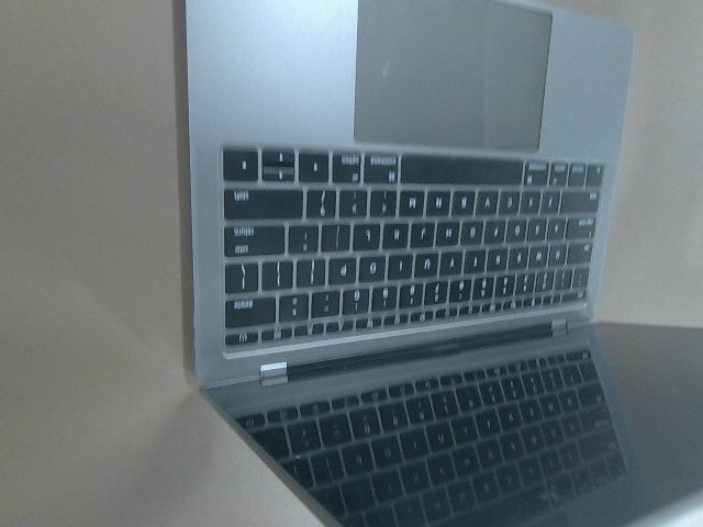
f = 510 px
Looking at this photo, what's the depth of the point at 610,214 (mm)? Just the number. 384
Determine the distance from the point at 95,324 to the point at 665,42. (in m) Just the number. 0.429
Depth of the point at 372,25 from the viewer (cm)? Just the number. 26.7
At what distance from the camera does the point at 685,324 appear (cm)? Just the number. 47.5
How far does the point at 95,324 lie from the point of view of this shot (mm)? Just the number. 242
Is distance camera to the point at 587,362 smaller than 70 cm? Yes
